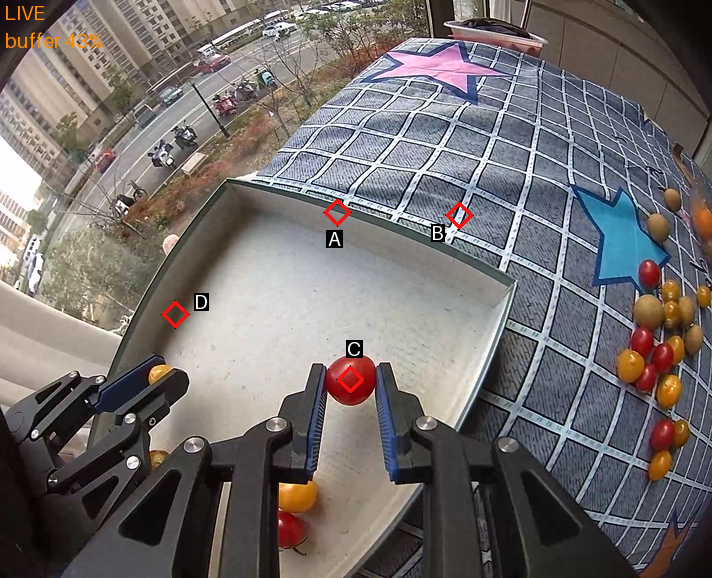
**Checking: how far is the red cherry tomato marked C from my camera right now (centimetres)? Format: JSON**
{"result_cm": 11.1}

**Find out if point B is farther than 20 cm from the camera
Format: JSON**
{"result": false}

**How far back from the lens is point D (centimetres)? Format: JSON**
{"result_cm": 18.6}

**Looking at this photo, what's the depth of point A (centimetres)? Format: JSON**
{"result_cm": 15.1}

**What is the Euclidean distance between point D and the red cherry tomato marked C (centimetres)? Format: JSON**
{"result_cm": 15.9}

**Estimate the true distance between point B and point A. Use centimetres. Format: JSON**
{"result_cm": 8.3}

